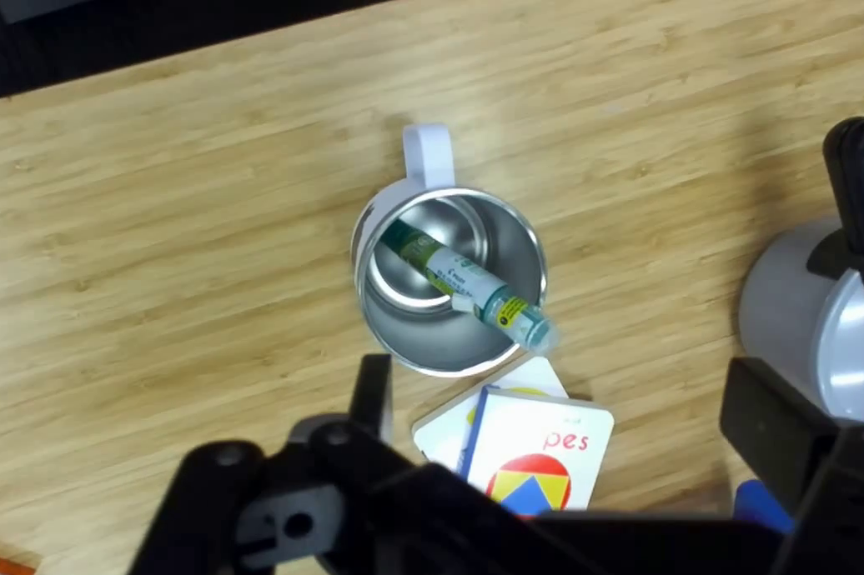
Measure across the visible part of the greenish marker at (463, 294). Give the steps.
Physical size ≈ 2.4 cm
Edge pixels: (454, 309), (481, 267)
Size in the image = √((481 - 454)² + (309 - 267)²) = 50 px
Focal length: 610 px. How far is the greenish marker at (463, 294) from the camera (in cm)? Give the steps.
Distance from the camera = focal length × physical size / size in the image = 610 × 2.4 / 50 = 29.3 cm
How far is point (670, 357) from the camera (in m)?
0.420
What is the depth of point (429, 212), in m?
0.350
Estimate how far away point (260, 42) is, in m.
0.325
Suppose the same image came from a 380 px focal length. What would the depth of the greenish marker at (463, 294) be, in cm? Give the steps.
Distance from the camera = focal length × physical size / size in the image = 380 × 2.4 / 50 = 18.2 cm
